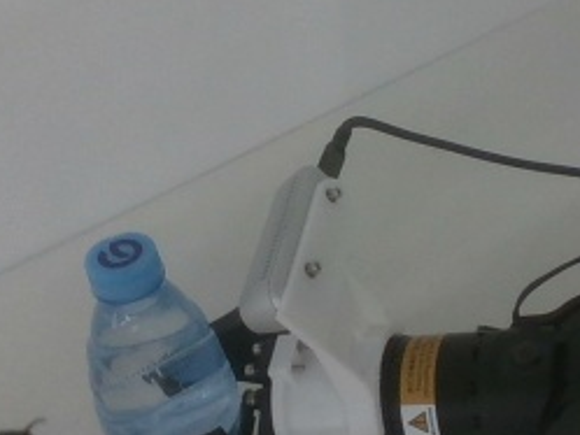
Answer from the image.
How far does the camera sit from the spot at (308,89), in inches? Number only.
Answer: 31.6
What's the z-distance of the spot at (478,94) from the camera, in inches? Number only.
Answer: 32.3
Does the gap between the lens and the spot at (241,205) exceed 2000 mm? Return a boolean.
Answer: false
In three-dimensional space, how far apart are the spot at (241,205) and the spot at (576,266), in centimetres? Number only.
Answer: 23.9
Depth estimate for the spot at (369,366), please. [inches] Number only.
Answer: 17.0
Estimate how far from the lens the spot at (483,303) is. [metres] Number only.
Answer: 0.651
